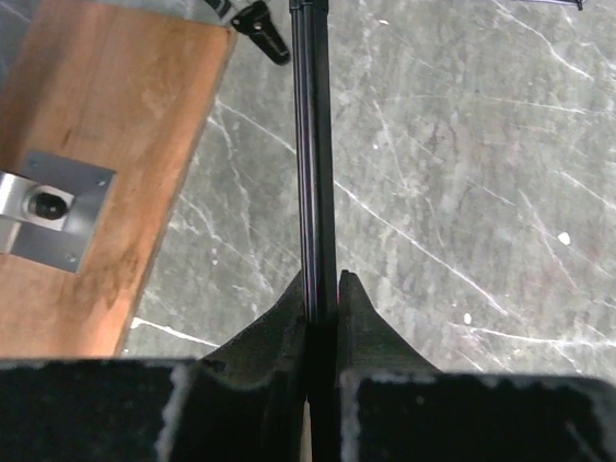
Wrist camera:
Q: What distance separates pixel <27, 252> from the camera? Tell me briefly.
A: Around 46.1 cm.
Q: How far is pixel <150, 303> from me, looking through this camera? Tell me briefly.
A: The depth is 44.4 cm.
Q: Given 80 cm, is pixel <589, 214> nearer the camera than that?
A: Yep.
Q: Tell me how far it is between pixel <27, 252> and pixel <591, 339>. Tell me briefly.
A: 50.2 cm
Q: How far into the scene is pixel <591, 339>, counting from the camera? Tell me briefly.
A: Roughly 36.1 cm from the viewpoint.
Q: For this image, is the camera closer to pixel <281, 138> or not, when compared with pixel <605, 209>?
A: Nope.
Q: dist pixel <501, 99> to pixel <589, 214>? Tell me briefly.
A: Roughly 12.8 cm in a straight line.
